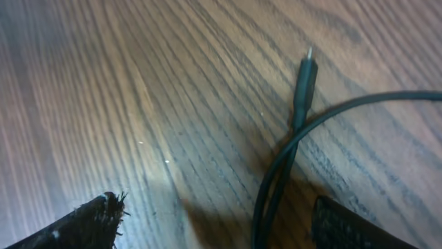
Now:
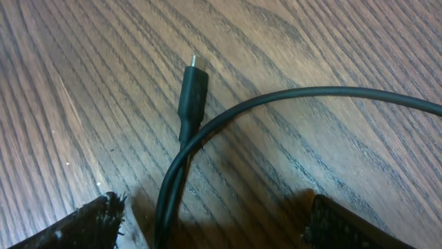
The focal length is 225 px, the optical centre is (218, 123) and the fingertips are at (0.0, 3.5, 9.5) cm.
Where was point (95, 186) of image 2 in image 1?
[164, 163]
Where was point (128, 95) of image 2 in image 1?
[196, 86]
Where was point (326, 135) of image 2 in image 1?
[381, 133]
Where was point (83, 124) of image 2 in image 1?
[155, 109]
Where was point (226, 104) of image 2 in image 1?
[286, 99]
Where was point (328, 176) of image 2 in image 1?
[381, 170]
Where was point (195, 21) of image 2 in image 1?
[259, 21]
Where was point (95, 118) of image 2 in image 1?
[166, 105]
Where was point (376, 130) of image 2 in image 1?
[433, 130]
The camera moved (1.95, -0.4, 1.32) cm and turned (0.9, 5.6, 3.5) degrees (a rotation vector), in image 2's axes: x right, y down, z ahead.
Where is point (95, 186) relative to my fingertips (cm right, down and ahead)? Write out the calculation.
Same point in image 1: (164, 163)
Lens distortion: small
With the camera's turn undone = (164, 163) rotated by (-0.9, -5.6, -3.5) degrees = (143, 172)
Shift in x = 143 - 95 = 48 px
Pixels from centre = 143 - 218 = -75 px
Depth = (focal length * move right - pixels from centre * move ahead) / shift = (225 * 1.95 - (-75) * 1.32) / 48 = (438.75 - (-99)) / 48 = 537.75 / 48 = 11.2 cm
Right of the camera = (x - centre x) * depth / focal length = (95 - 218) * 11.2 / 225 = -6.1 cm
Down from the camera = (y - centre y) * depth / focal length = (186 - 123) * 11.2 / 225 = 3.1 cm
From the fingertips = (right, down, depth) - fingertips = (-6.1, 3.1, 11.2) - (0.0, 3.5, 9.5) = (-6.1, -0.4, 1.7) cm
Between the fingers? no
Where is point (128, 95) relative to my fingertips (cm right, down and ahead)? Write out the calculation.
Same point in image 1: (196, 86)
Lens distortion: small
With the camera's turn undone = (196, 86) rotated by (-0.9, -5.6, -3.5) degrees = (171, 91)
Shift in x = 171 - 128 = 43 px
Pixels from centre = 171 - 218 = -47 px
Depth = (focal length * move right - pixels from centre * move ahead) / shift = (225 * 1.95 - (-47) * 1.32) / 43 = (438.75 - (-62.04)) / 43 = 500.79 / 43 = 11.6 cm
Right of the camera = (x - centre x) * depth / focal length = (128 - 218) * 11.6 / 225 = -4.6 cm
Down from the camera = (y - centre y) * depth / focal length = (95 - 123) * 11.6 / 225 = -1.4 cm
From the fingertips = (right, down, depth) - fingertips = (-4.6, -1.4, 11.6) - (0.0, 3.5, 9.5) = (-4.6, -4.9, 2.1) cm
Between the fingers? no
